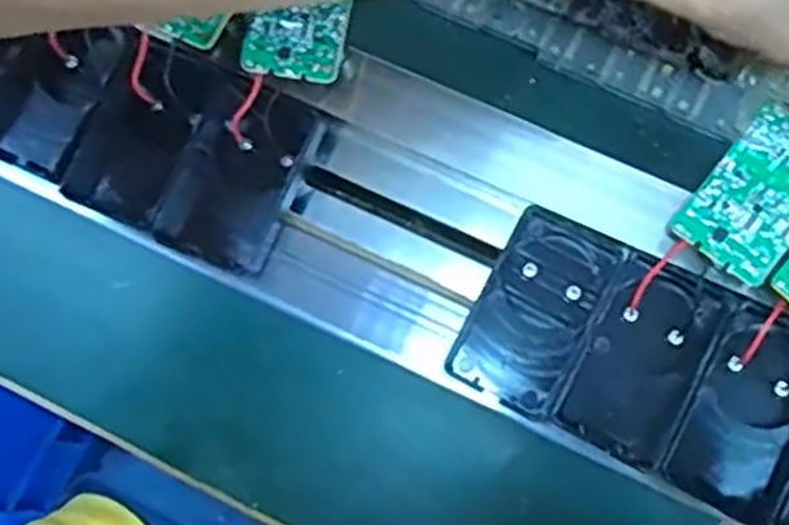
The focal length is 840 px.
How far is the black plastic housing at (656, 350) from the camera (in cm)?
31.5
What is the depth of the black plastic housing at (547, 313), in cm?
32.3
